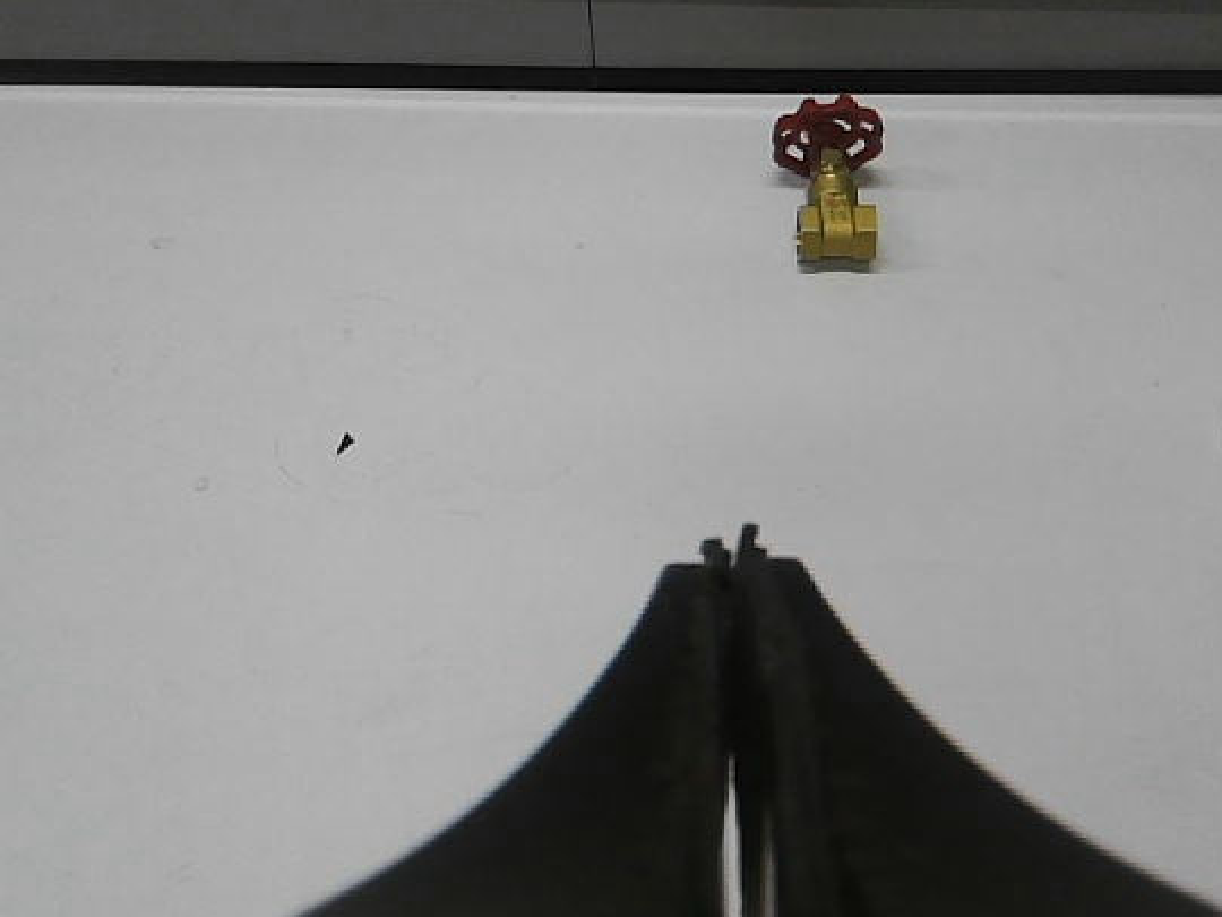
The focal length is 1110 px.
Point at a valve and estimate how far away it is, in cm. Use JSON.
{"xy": [827, 141], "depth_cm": 50.2}
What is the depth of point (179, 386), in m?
0.43
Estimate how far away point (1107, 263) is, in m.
0.50
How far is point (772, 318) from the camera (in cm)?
47.0
